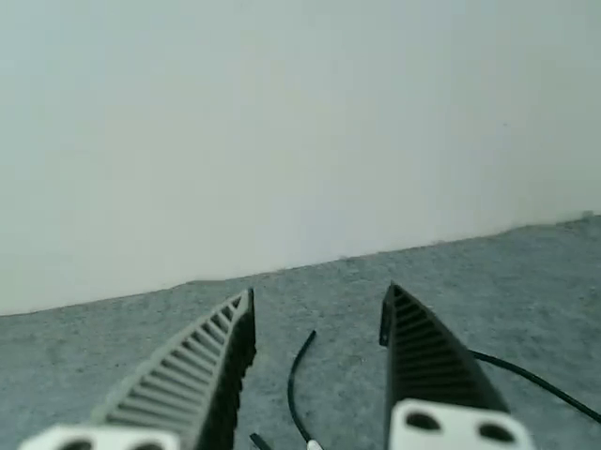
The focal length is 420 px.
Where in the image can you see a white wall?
(301, 122)

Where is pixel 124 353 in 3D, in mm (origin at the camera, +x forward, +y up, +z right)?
(417, -126, -171)

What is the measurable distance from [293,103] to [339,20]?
0.295ft

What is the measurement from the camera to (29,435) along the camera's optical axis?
0.341 meters

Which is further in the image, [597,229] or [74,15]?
[597,229]

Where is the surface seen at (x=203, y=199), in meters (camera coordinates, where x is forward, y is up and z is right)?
(0.476, 0.030, -0.107)

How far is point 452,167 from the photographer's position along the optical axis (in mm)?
485

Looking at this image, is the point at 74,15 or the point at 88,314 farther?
the point at 88,314

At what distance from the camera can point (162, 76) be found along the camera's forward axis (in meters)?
0.420

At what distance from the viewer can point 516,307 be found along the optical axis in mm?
390

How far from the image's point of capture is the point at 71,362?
0.418 meters

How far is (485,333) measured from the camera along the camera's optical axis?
1.198ft

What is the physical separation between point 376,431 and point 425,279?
198 mm

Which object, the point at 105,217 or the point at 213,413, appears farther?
the point at 105,217

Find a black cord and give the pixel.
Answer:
(291, 389)

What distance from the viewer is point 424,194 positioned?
49.6cm

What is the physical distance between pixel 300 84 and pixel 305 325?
24.3 cm

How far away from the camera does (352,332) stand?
0.392 meters

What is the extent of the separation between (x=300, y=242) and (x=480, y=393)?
1.396 ft
